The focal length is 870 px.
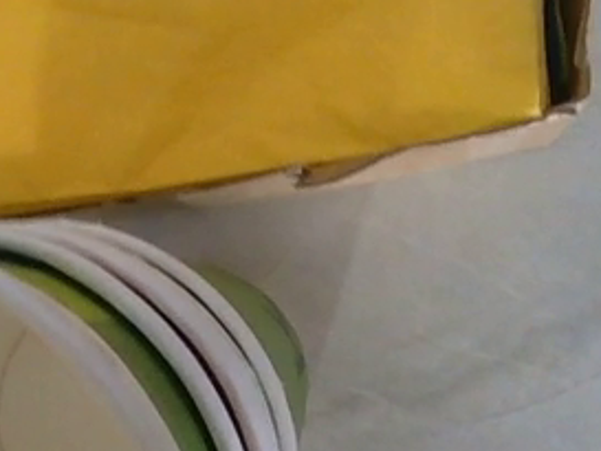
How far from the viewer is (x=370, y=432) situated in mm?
249

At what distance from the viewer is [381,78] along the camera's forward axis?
0.677 ft

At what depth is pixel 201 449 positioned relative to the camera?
4.35 inches

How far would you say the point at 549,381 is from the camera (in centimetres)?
24.3

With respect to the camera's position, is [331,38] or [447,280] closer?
[331,38]

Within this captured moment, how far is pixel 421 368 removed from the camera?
24.8 cm

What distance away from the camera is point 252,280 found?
0.833 ft

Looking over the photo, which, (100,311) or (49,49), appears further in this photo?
(49,49)

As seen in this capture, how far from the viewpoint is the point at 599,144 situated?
0.794 ft

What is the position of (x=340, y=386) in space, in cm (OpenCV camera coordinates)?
(1.1, 4.7, 25.0)

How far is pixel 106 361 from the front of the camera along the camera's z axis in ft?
0.32

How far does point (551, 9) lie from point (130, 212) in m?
0.13

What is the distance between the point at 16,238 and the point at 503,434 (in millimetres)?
171

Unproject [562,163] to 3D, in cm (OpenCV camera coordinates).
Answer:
(6.9, -1.6, 24.3)

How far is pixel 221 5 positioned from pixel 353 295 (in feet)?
0.29

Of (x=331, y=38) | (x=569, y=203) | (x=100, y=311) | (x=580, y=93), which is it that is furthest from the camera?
(x=569, y=203)

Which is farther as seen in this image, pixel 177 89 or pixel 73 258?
pixel 177 89

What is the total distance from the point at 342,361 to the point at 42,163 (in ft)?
0.33

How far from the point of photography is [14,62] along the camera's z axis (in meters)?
0.23

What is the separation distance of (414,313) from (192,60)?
0.304 ft

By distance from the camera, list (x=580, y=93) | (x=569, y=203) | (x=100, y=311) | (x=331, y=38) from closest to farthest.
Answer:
(x=100, y=311), (x=580, y=93), (x=331, y=38), (x=569, y=203)

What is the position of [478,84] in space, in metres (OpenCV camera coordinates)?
(0.037, -0.030, 0.195)

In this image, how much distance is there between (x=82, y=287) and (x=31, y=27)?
13.6 cm
